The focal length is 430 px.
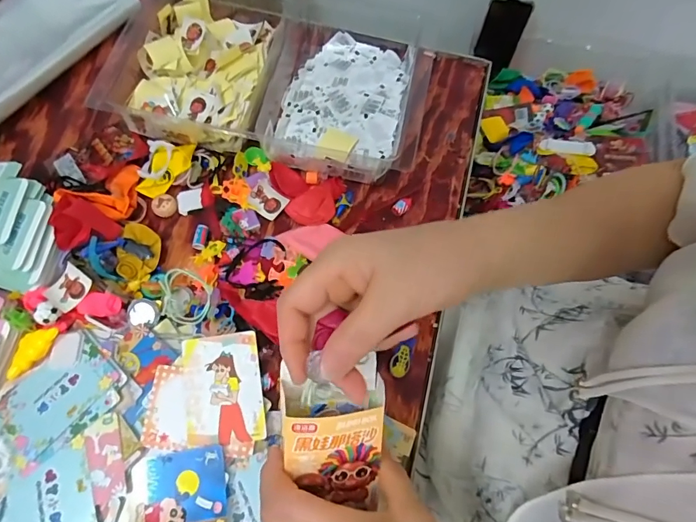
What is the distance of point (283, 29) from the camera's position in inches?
19.74

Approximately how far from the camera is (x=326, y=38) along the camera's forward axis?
52.9cm

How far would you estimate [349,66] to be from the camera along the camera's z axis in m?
0.501

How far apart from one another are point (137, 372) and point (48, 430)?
0.248 feet

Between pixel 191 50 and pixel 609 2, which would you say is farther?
pixel 609 2

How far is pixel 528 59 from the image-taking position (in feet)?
2.899

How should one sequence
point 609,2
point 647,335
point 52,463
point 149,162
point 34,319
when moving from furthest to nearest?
point 609,2
point 149,162
point 34,319
point 52,463
point 647,335

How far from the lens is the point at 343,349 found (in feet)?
0.773

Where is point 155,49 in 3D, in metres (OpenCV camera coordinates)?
(-0.204, -0.222, 0.438)

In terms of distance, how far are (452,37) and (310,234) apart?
0.667 meters

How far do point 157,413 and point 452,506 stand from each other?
264mm

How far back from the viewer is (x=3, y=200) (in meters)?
0.355

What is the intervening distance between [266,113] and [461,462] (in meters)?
0.402

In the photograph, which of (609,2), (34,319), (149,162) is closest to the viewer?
(34,319)

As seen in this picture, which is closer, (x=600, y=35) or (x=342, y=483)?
(x=342, y=483)

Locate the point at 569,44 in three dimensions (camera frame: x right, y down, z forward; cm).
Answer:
(39.9, -39.6, 83.6)

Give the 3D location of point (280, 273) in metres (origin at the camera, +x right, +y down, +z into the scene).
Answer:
(-0.063, 0.012, 0.393)

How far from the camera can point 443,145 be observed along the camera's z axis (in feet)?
1.595

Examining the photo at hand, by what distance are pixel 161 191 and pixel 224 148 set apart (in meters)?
0.079

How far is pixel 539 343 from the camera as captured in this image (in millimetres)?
403

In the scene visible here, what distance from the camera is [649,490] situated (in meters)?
0.231

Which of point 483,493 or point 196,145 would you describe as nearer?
point 483,493

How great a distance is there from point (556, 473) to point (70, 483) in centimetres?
36.2
